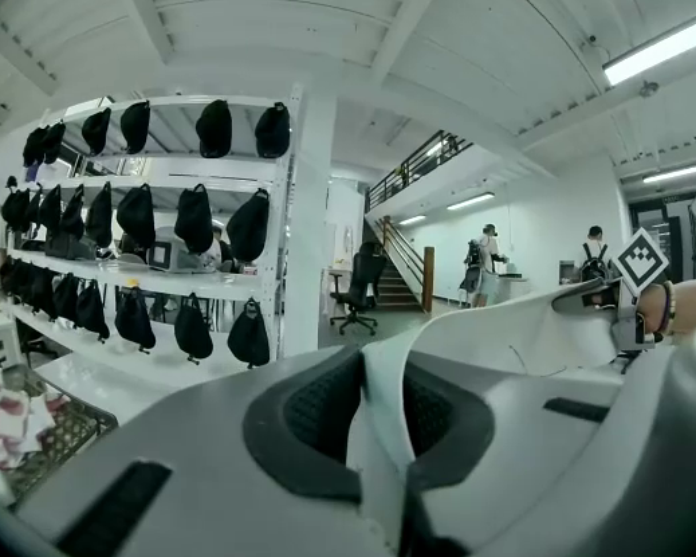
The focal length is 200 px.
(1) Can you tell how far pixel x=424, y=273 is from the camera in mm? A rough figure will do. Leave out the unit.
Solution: 3776
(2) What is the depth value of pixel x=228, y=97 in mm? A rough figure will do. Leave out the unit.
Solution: 610
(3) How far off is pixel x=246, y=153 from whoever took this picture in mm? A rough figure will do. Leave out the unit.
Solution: 1141
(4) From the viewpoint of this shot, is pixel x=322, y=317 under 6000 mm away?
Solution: Yes
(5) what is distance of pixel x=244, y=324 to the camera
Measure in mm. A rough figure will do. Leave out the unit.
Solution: 684
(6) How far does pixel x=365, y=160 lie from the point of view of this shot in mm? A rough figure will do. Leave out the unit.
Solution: 5954
